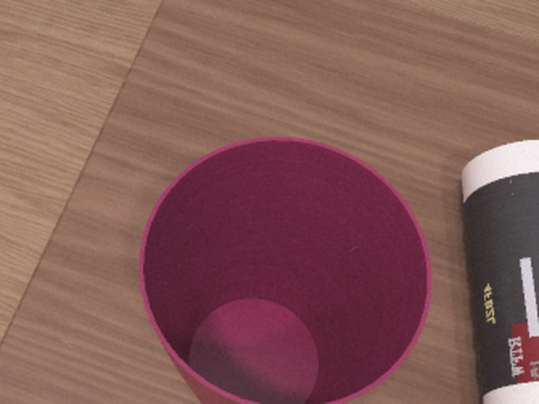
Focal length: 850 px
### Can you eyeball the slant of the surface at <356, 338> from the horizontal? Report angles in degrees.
~82 degrees

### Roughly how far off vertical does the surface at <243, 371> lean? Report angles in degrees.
~90 degrees

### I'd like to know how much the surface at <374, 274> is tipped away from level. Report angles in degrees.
~82 degrees

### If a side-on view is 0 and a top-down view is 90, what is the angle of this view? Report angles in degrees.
~64 degrees

